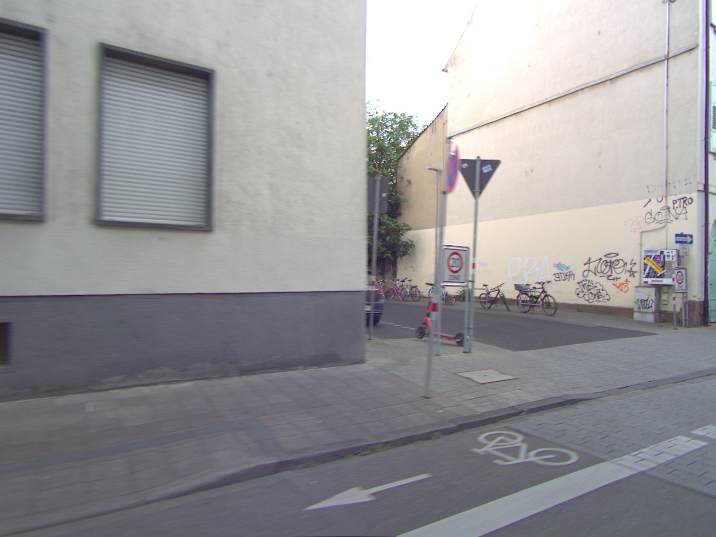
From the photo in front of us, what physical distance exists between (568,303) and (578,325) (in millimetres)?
4939

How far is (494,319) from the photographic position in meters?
12.6

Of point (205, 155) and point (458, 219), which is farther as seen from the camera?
point (458, 219)

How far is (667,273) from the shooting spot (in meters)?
12.9

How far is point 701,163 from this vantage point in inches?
538

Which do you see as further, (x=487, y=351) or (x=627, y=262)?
(x=627, y=262)

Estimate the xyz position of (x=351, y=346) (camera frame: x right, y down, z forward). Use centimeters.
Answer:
(-11, 118, 692)

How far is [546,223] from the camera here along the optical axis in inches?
685

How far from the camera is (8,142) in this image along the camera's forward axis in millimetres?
4792

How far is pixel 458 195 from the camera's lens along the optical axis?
21394mm

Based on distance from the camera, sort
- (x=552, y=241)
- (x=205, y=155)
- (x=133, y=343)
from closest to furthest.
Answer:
(x=133, y=343) < (x=205, y=155) < (x=552, y=241)

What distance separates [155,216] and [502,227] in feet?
53.2

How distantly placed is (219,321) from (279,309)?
88cm

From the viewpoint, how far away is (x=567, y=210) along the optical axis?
1666cm

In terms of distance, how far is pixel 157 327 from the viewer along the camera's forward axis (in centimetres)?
544

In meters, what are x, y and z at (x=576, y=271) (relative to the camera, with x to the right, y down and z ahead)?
(8.02, 0.12, 16.37)

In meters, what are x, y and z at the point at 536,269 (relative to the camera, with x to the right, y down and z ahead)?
(7.10, 0.04, 17.76)

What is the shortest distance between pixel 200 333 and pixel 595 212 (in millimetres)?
14757

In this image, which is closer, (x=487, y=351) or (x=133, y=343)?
(x=133, y=343)

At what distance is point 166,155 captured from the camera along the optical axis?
5618mm

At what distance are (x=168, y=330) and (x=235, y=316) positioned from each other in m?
0.86

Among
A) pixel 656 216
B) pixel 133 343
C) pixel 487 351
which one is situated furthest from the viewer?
pixel 656 216

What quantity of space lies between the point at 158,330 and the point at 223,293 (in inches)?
36.5
